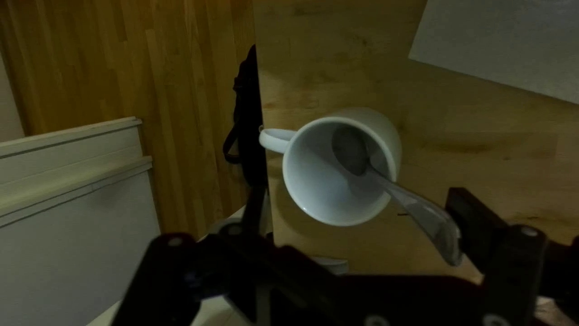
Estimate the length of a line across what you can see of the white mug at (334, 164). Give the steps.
Physical size: about 8.0 cm
Edges: (323, 117), (350, 225)
Apparent size = sqrt((350 - 323)^2 + (225 - 117)^2) = 111 px
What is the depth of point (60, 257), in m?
1.29
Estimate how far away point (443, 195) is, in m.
0.31
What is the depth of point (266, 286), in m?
0.09
